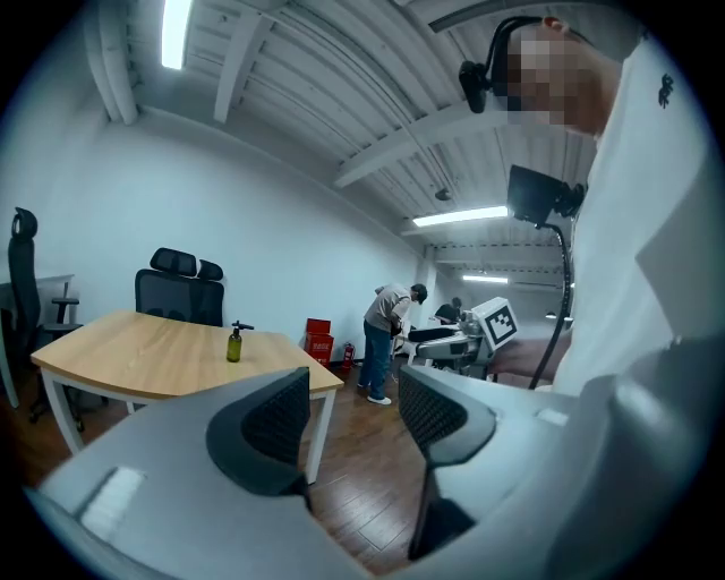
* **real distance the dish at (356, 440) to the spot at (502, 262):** not visible
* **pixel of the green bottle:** (235, 343)
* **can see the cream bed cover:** NO
